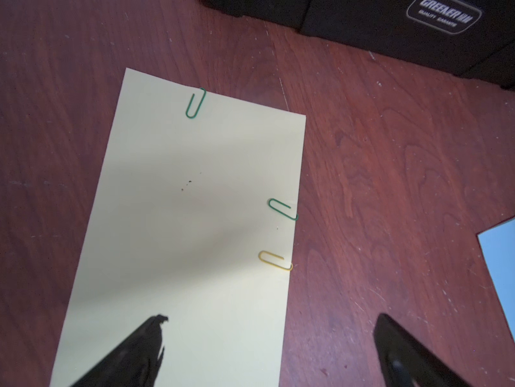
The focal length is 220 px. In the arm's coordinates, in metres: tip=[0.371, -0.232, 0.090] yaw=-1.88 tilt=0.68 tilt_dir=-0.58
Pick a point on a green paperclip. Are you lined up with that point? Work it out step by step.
Green paperclip: at (282, 209)
Where the gripper would land if lowered straight down: (249, 287)
Gap right in the image ≈ 0.026 m
Gap up in the image ≈ 0.058 m
Image right, in the arm's axes = (cos(yaw), sin(yaw)) = (cos(-1.88), sin(-1.88)) = (-0.304, -0.953)
Image up, in the arm's axes = (-sin(yaw), cos(yaw)) = (0.953, -0.304)
Move = gap right × image right + gap up × image up = 0.026 × (-0.304, -0.953) + 0.058 × (0.953, -0.304) = (0.047, -0.042) m
Goal = tip + move = (0.371, -0.232) + (0.047, -0.042) = (0.418, -0.274) m
Distance to move = √(0.047² + (-0.042)²) = 0.063 m
Lined up (within 0.02 m)? 0.063 ≥ 0.02, so no
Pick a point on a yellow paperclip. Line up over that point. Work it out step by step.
Yellow paperclip: at (275, 261)
Where the gripper would land if lowered straight down: (249, 287)
Gap right in the image ≈ 0.019 m
Gap up in the image ≈ 0.019 m
Image right, in the arm's axes = (cos(yaw), sin(yaw)) = (cos(-1.88), sin(-1.88)) = (-0.304, -0.953)
Image up, in the arm's axes = (-sin(yaw), cos(yaw)) = (0.953, -0.304)
Move = gap right × image right + gap up × image up = 0.019 × (-0.304, -0.953) + 0.019 × (0.953, -0.304) = (0.012, -0.024) m
Goal = tip + move = (0.371, -0.232) + (0.012, -0.024) = (0.383, -0.256) m
Distance to move = √(0.012² + (-0.024)²) = 0.027 m
Lined up before moving (within 0.02 m)? 0.027 ≥ 0.02, so no
